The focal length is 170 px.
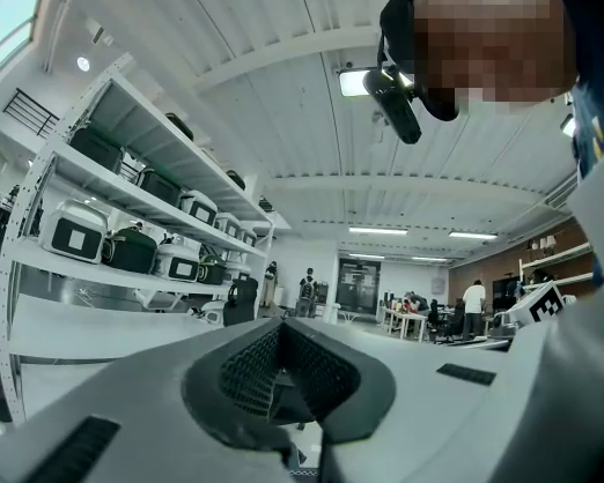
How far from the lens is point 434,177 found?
227.2 centimetres

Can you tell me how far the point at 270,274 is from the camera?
16.678 feet

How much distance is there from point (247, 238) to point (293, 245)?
3.70 metres

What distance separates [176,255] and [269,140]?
186.6cm

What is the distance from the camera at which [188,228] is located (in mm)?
1159

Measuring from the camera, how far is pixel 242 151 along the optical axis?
2054mm

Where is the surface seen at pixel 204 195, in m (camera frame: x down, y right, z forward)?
(-0.341, -0.723, 1.156)

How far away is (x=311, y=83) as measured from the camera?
4.298ft

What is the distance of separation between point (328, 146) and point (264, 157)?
3.192ft

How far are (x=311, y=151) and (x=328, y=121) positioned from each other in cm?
53.3

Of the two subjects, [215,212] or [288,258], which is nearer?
[215,212]

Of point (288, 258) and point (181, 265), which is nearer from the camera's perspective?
point (181, 265)

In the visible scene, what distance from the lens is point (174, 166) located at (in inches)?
42.25

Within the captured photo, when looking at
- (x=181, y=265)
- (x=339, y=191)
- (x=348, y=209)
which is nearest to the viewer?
(x=181, y=265)

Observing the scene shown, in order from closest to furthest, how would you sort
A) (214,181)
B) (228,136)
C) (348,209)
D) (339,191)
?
(214,181) → (228,136) → (339,191) → (348,209)

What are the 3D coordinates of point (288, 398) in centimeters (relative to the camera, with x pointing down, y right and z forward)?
(98.0, -6.1, 88.1)

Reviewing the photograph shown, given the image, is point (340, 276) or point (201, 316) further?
point (340, 276)

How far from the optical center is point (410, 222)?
145.82 inches

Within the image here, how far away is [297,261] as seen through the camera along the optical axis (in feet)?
17.44

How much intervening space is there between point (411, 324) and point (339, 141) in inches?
205.23

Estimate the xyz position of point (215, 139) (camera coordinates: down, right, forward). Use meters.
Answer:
(-1.264, -1.038, 1.796)

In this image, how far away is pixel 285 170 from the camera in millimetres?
2710

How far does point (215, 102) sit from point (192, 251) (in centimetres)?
164.9
